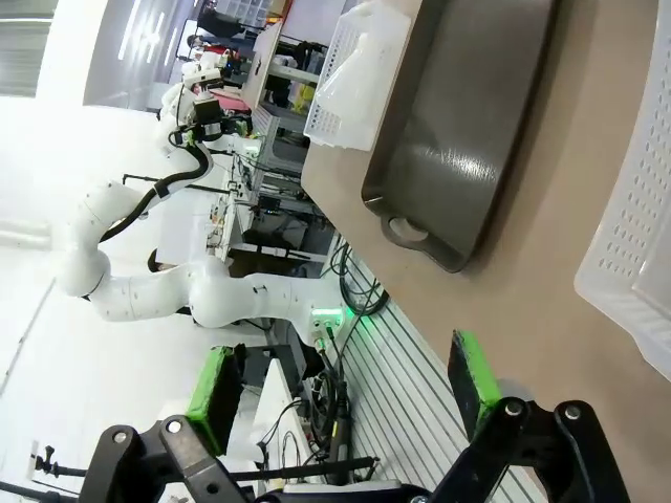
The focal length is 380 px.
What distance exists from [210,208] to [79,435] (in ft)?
7.083

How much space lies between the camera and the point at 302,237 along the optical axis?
11.367 ft

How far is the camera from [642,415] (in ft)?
0.648

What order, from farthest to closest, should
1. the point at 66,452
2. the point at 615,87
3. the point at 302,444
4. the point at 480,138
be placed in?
1. the point at 66,452
2. the point at 302,444
3. the point at 480,138
4. the point at 615,87

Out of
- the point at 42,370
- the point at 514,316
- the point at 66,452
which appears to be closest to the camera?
the point at 514,316

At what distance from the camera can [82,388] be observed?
2.706 meters

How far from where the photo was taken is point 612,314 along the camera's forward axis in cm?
18.7

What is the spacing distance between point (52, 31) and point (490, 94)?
4.656m

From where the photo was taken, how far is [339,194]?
0.770 meters

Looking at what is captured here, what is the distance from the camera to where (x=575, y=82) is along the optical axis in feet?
0.944

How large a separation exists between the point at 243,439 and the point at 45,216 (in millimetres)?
4396

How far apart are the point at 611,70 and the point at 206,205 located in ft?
9.279

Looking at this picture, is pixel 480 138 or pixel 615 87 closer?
pixel 615 87

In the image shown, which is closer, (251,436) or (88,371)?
(251,436)

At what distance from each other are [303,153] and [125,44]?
3.451 m

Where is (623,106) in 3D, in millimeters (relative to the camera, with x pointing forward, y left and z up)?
(240, -247, 134)

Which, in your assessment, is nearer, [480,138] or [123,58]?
[480,138]

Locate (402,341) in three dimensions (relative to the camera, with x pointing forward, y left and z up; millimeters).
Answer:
(732, -130, -157)

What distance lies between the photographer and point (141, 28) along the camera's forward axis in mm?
4195

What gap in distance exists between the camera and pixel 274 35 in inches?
86.34

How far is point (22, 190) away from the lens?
11.557 ft

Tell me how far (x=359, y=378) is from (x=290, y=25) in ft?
23.664

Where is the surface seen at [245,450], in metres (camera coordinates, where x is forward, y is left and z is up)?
(1.226, 0.325, -0.677)
